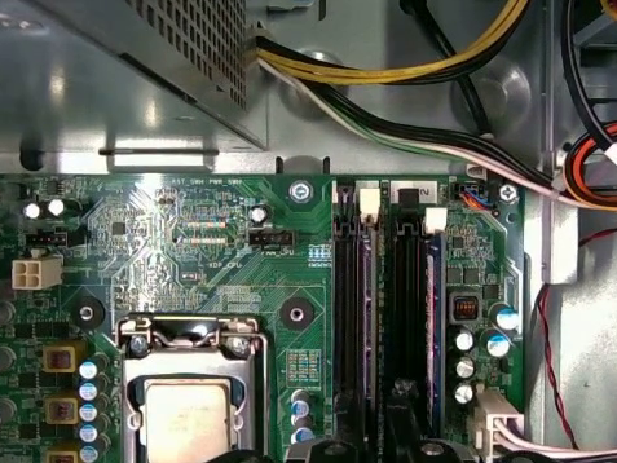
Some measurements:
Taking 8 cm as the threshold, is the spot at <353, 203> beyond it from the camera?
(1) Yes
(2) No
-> 1
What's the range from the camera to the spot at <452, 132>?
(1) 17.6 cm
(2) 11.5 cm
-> 1
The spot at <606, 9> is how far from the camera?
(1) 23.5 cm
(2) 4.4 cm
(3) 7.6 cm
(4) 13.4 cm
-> 4
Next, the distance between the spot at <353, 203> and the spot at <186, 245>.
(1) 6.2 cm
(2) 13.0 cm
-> 1
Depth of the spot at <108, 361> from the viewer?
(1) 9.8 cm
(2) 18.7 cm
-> 2
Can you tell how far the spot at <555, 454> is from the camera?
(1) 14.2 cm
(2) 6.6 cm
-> 1
